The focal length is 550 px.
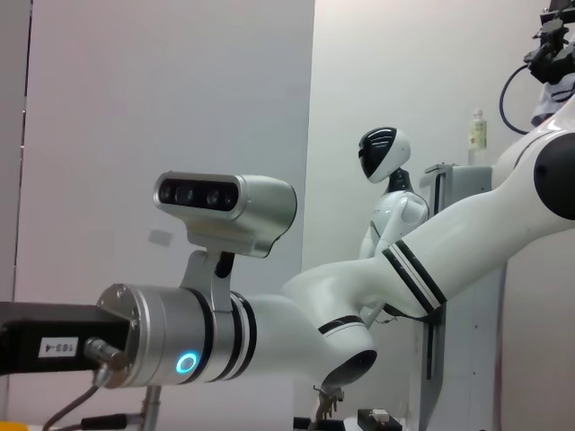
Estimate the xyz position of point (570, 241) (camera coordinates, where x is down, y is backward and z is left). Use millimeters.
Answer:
(109, -2623, -1373)

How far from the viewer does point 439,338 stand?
78.64 inches

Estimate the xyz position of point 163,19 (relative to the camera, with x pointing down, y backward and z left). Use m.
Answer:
(-0.285, -0.789, 0.169)

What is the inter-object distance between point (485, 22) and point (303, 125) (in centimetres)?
214.5

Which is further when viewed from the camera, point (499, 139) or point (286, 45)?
point (499, 139)

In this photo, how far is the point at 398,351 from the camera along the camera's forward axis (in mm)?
2507

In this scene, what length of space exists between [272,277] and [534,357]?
2.287 metres

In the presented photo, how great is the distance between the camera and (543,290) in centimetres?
262.0

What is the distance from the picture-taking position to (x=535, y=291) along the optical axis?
2.622 m

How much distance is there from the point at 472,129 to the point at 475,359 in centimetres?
83.7

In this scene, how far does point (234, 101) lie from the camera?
787mm

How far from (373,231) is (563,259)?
1122 mm

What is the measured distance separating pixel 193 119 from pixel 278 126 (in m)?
0.122

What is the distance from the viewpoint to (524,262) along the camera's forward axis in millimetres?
2626

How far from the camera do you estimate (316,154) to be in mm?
2593

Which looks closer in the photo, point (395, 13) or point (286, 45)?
point (286, 45)

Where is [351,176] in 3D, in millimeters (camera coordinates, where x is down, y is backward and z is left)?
(-198, -2592, -333)

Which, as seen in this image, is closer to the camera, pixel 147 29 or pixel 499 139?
pixel 147 29

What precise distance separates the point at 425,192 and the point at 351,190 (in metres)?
0.527

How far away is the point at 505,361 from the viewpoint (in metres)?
2.638

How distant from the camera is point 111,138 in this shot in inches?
30.80
